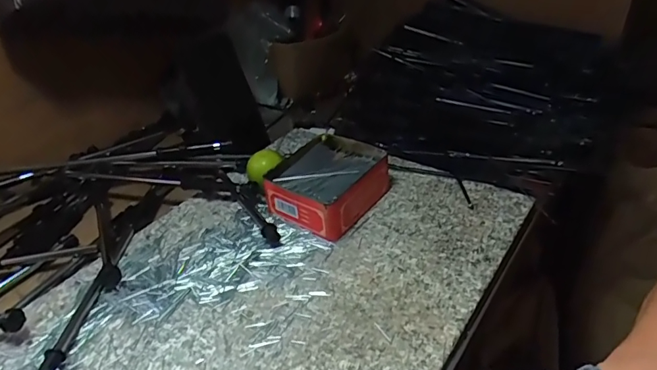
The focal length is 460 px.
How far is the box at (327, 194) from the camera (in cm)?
52.5
